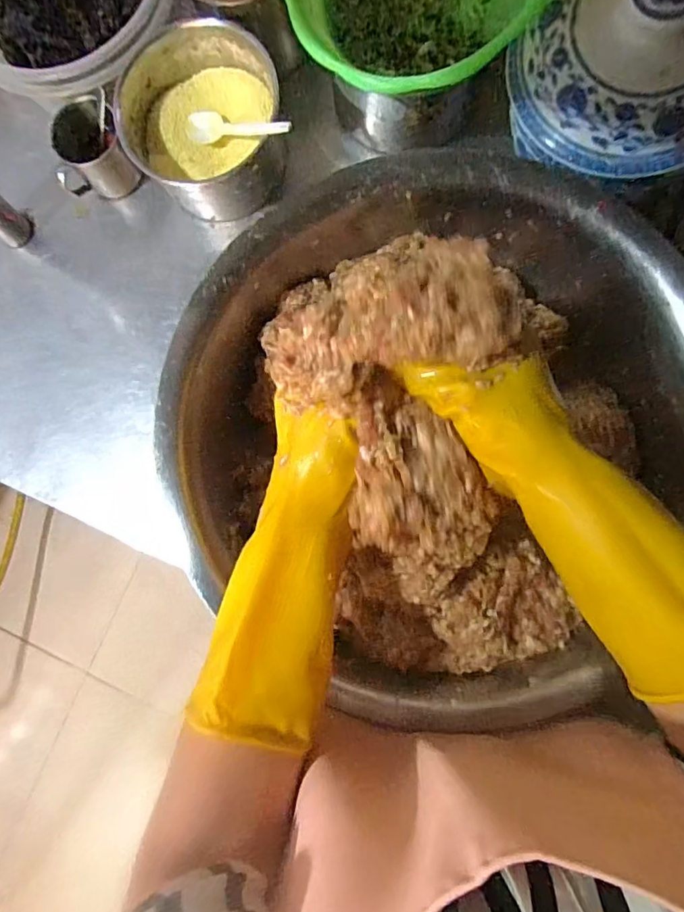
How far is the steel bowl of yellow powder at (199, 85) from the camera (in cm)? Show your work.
Opposite edges: (206, 17), (206, 222)
Physical span ~ 20.8 cm
Apparent span = 222 - 17 = 205 px
Focal length ~ 520 px
Depth = focal length * physical span / apparent span = 520 * 20.8 / 205 = 52.8 cm
